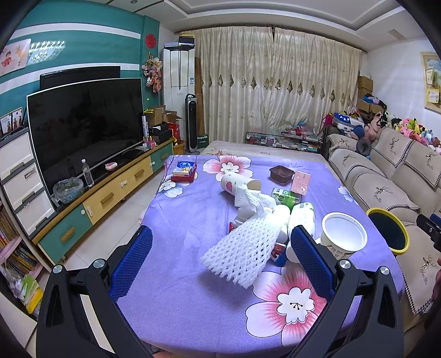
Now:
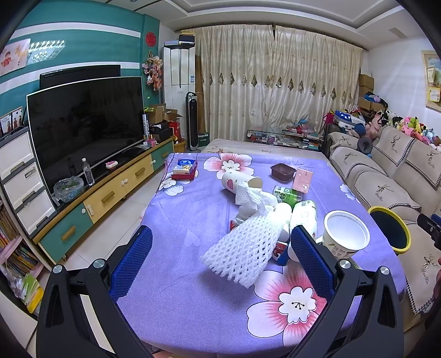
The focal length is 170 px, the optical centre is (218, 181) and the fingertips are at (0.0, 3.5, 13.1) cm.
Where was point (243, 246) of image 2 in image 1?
[242, 248]
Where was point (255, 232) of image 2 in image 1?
[253, 234]
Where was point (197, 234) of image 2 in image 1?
[196, 236]
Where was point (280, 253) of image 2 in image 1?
[278, 254]
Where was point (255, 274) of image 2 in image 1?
[254, 275]
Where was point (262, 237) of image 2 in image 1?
[261, 238]
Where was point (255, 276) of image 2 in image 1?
[253, 277]
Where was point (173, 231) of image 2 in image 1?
[173, 233]
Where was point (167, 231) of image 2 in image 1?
[167, 233]
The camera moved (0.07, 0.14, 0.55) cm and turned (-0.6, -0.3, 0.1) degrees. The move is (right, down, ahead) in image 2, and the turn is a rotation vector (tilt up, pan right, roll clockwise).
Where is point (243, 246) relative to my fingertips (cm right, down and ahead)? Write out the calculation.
In image 1: (242, 248)
Lens distortion: small
Without the rotation = (242, 248) rotated by (0.6, 0.3, -0.1) degrees = (243, 246)
Parallax in x = 243 - 243 = 0 px, too small to triangulate
Depth ≈ 25.1 cm
Right of the camera ≈ 4.0 cm
Down from the camera ≈ 10.3 cm
Offset = (right, down, depth) - fingertips = (4.0, 10.3, 25.1) - (0.0, 3.5, 13.1) = (4.0, 6.8, 12.0) cm
If I closed now, would that point be between the fingertips? no
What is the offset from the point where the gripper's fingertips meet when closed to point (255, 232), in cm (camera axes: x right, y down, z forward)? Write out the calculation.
In image 1: (253, 234)
Lens distortion: small
Without the rotation = (253, 234) rotated by (0.6, 0.3, -0.1) degrees = (254, 232)
Parallax in x = 254 - 255 = -1 px, too small to triangulate
Depth ≈ 26.4 cm
Right of the camera ≈ 6.1 cm
Down from the camera ≈ 8.4 cm
Offset = (right, down, depth) - fingertips = (6.1, 8.4, 26.4) - (0.0, 3.5, 13.1) = (6.1, 4.9, 13.3) cm
If I closed now, would that point be between the fingertips? no
